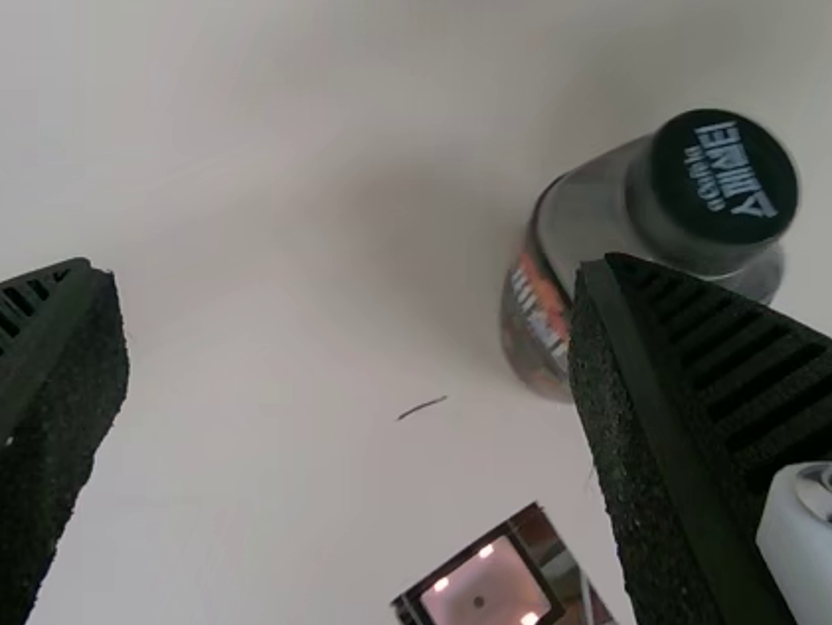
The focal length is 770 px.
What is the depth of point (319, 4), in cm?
39.7
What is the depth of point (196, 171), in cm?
36.1
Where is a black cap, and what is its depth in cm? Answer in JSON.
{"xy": [712, 186], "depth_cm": 18.8}
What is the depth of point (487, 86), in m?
0.383
